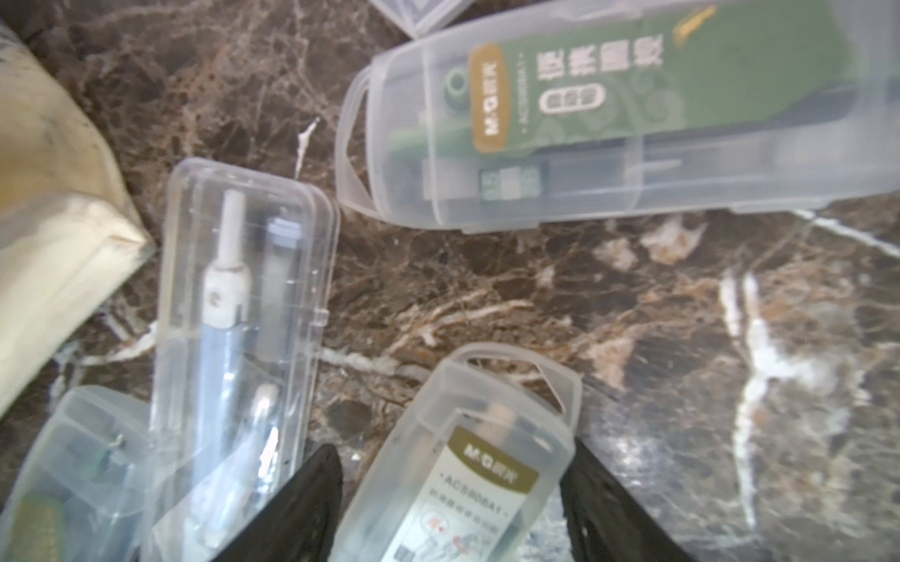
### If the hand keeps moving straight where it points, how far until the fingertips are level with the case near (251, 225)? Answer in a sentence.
The forward distance from the fingertips along the approach axis to the case near (251, 225) is 0.026 m.

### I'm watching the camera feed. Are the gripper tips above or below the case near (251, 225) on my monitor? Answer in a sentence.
In the photo, the gripper tips are below the case near (251, 225).

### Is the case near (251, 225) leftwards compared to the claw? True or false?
True

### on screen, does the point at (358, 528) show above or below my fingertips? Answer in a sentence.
The point at (358, 528) appears below the fingertips in the frame.

